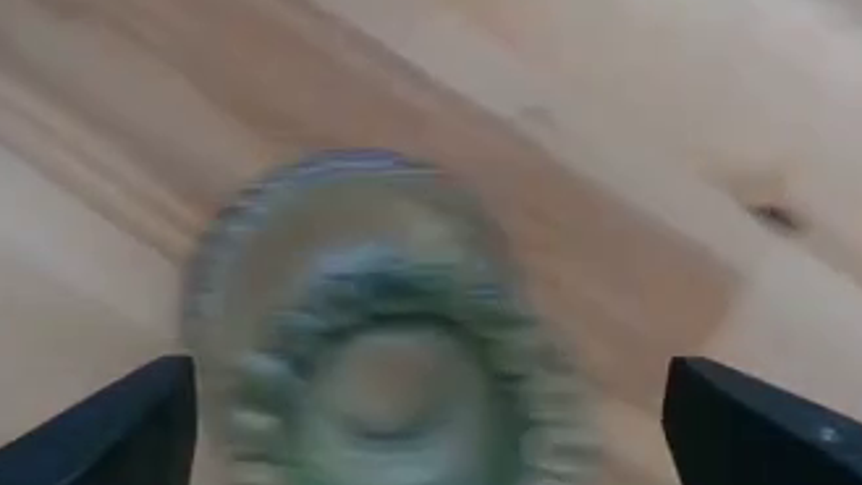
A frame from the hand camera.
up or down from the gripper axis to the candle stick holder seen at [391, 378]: down
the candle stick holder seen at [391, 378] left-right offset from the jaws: 5 millimetres to the left
